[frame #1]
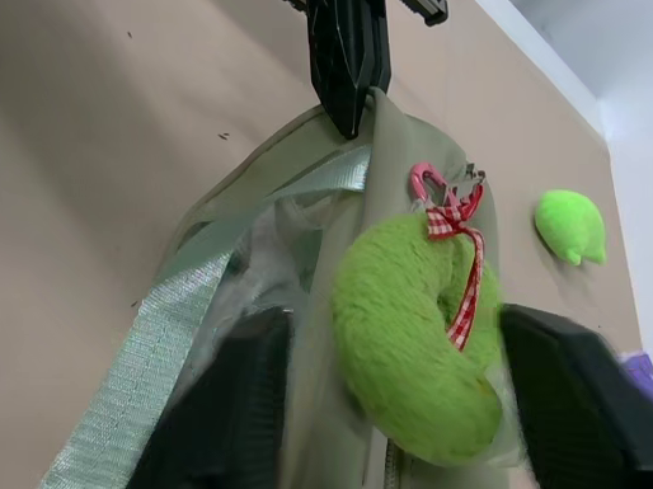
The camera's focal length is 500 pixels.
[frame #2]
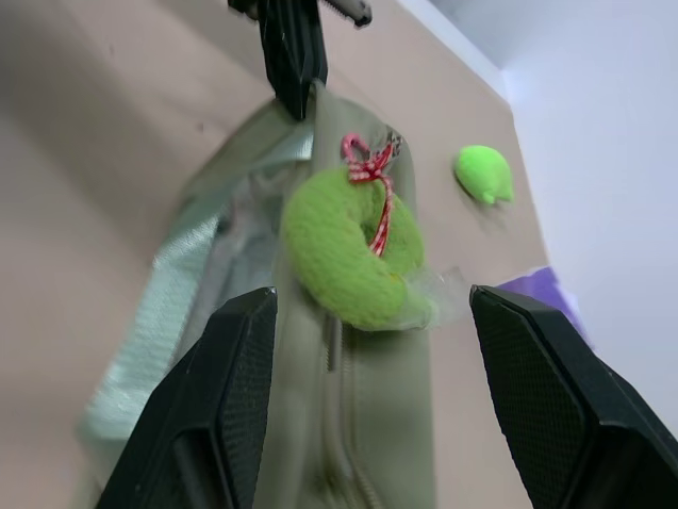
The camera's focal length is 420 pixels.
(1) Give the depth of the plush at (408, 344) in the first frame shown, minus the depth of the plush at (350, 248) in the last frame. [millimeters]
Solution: -31
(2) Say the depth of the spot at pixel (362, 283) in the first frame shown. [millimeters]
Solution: 105
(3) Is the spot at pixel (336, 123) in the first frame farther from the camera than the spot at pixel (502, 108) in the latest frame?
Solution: nope
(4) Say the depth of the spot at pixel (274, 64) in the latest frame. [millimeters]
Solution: 221
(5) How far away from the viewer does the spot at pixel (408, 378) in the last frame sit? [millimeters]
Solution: 138
